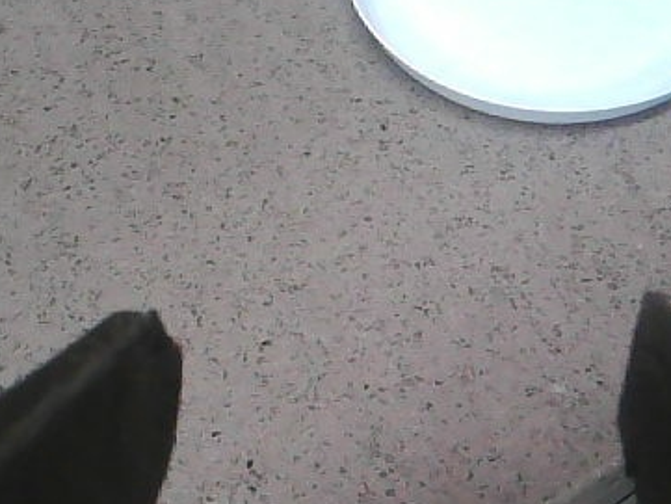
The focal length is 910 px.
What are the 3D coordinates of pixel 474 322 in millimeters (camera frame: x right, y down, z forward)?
(49, 25, 323)

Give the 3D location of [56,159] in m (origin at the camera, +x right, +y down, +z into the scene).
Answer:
(-0.112, -0.038, 0.375)

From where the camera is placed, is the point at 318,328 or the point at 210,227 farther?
the point at 210,227

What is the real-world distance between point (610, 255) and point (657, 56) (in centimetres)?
9.7

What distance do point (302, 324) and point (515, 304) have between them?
0.251ft

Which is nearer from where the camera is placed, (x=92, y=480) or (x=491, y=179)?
(x=92, y=480)

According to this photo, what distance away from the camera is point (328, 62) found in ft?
1.270

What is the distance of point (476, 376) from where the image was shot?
31.4 cm

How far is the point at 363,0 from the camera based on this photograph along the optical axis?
0.384m

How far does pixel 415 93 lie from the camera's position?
37.4cm

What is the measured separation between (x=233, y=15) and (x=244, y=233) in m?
0.114

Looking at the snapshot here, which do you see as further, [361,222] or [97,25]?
[97,25]

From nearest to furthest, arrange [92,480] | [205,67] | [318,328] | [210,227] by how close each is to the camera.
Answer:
[92,480]
[318,328]
[210,227]
[205,67]

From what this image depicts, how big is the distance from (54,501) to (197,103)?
0.305 metres

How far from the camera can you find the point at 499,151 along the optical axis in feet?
1.170

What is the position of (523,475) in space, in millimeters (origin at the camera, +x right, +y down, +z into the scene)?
(60, 71, 297)

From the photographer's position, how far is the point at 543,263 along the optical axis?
33.2 centimetres

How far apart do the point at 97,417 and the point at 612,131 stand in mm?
299

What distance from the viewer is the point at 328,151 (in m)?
0.364

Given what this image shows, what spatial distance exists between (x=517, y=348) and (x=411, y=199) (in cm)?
7.1

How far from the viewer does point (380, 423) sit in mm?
309

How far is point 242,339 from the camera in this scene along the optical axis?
329 mm

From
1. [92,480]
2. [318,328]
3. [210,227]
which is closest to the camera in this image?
[92,480]
